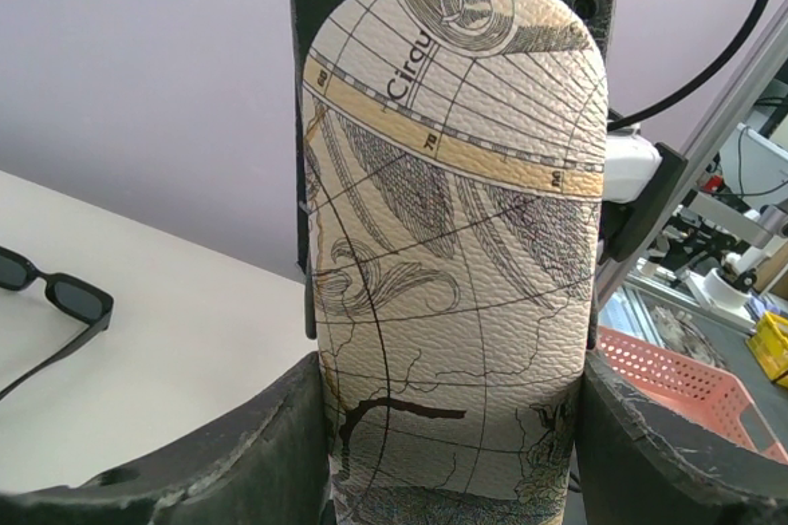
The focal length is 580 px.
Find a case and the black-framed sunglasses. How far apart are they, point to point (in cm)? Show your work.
Case: pixel (452, 240), depth ≈ 11.2 cm
Black-framed sunglasses: pixel (15, 287), depth ≈ 55.5 cm
Gap in the image plane ≈ 43.2 cm
Depth gap = 55.5 - 11.2 = 44.3 cm
Total distance = √(gap in the image plane² + depth gap²) = √(43.2² + 44.3²) = 61.9 cm
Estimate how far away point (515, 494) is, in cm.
13.7
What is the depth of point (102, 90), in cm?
69.7
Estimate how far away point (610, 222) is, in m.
0.55
